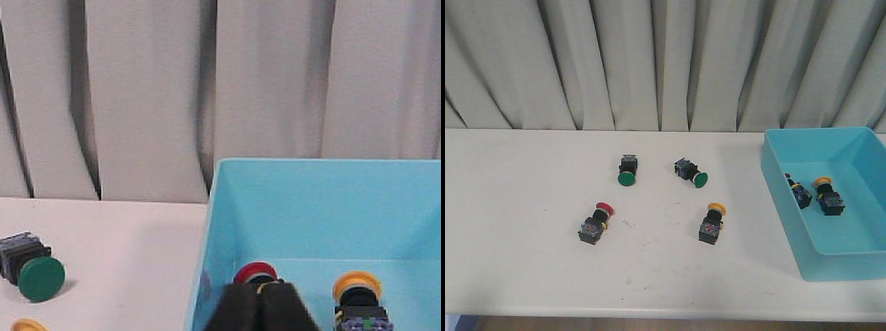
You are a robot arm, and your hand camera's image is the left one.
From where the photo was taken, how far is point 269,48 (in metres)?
0.616

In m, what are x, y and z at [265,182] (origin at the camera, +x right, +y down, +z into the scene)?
(0.041, 0.016, 0.552)

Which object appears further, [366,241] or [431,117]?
[431,117]

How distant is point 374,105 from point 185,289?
0.265 m

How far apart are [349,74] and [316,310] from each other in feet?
0.796

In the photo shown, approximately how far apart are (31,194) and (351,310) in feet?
1.419

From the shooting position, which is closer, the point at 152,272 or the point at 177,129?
the point at 152,272

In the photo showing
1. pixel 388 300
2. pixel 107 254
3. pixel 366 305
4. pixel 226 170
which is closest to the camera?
pixel 366 305

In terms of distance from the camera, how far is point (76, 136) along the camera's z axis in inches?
27.10

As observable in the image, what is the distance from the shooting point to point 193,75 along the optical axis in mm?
642

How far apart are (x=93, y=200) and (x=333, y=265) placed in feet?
0.992

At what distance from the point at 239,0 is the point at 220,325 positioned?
0.526m

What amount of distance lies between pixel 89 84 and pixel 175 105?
95mm

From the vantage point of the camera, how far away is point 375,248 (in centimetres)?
56.7

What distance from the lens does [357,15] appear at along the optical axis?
58.5 centimetres

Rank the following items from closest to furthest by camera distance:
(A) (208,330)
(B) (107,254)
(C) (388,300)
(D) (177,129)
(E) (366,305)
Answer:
(A) (208,330), (E) (366,305), (C) (388,300), (B) (107,254), (D) (177,129)

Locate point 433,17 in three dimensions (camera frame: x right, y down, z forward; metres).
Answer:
(0.211, -0.145, 0.602)

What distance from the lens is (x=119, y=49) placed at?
0.625 meters

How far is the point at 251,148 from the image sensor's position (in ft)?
2.168

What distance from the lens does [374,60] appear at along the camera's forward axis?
601 millimetres

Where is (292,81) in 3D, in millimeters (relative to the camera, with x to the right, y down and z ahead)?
(75, -87, 636)

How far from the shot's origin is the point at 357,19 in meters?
0.586

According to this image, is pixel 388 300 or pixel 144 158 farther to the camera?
pixel 144 158
